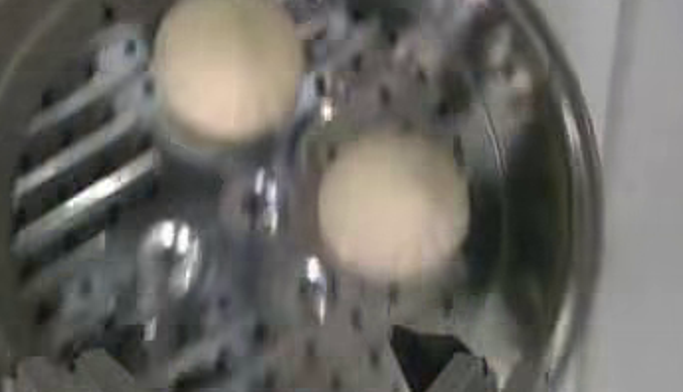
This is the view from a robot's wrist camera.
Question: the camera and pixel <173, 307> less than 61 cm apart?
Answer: Yes.

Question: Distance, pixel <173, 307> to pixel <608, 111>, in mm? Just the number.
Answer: 416

